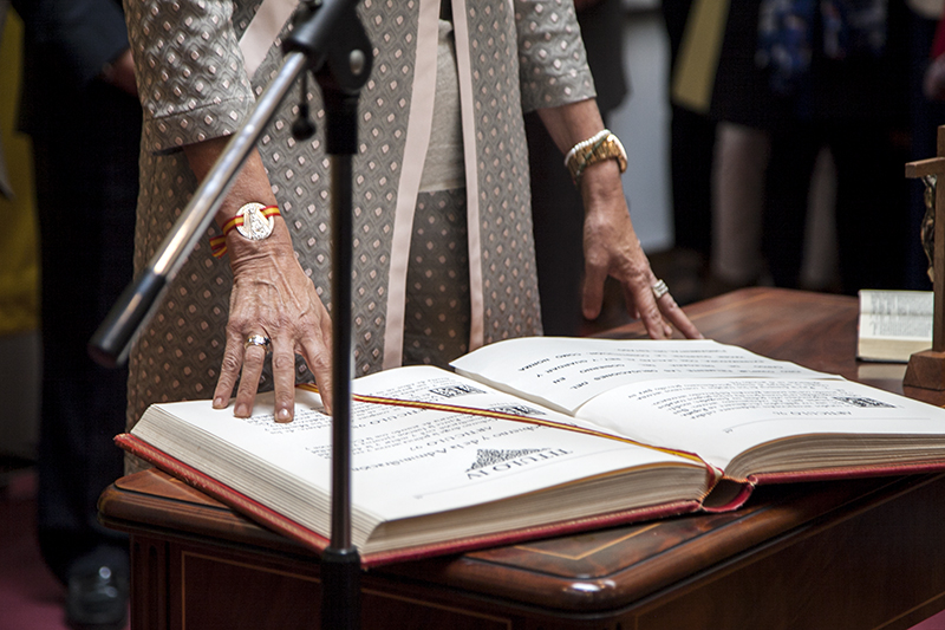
| the dark trousers located at [76, 313] or the red book cover in front | the red book cover |
| the open book located at [894, 324] or the book page located at [392, 452] in front | the book page |
| depth reading for the gold wristwatch | 1.78 m |
| the book page located at [392, 452] actual length | 0.45 m |
| point-to-point distance the red book cover located at [384, 557]–the book page located at [392, 452] | 0.13 m |
